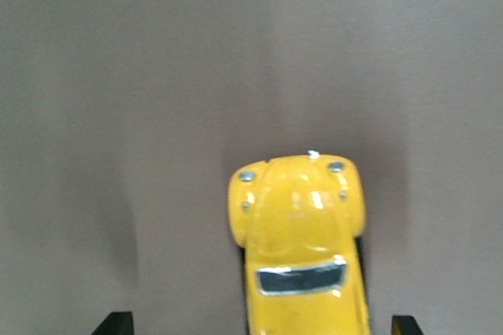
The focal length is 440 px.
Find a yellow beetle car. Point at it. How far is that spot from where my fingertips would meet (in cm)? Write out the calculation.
Where the fingertips would meet: at (266, 324), depth ≈ 16.4 cm
Yellow beetle car: at (296, 207), depth ≈ 14.9 cm
Ahead = object depth - fingertip depth = 14.9 - 16.4 = -1.5 cm
Right of the fingertips ≈ 1.1 cm
Down from the fingertips ≈ -4.5 cm
Total distance = sqrt(ahead^2 + right^2 + down^2) = sqrt((-1.5)^2 + 1.1^2 + (-4.5)^2) = 4.9 cm
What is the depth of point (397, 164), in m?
0.170
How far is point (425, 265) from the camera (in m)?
0.175
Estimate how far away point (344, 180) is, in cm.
15.5
